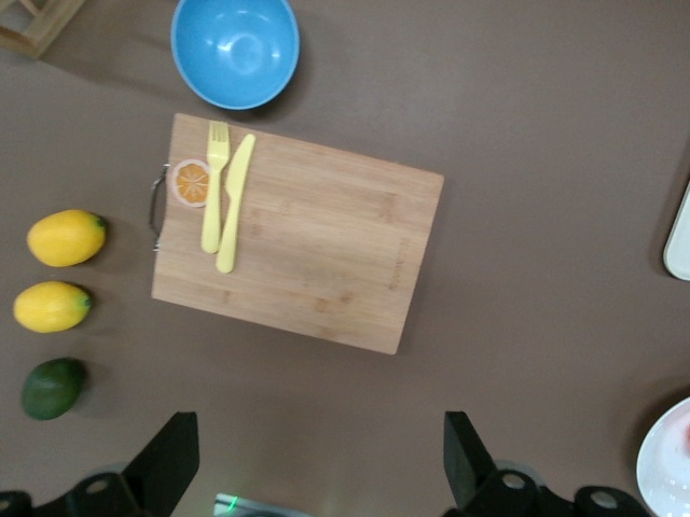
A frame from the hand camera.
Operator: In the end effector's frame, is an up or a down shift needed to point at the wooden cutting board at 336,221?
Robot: up
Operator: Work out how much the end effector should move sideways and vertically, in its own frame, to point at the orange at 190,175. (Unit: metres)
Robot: left: 0.180 metres, up: 0.138 metres
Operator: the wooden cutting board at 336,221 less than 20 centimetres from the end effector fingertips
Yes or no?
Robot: no
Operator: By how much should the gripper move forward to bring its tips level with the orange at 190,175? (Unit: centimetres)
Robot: approx. 34.8 centimetres
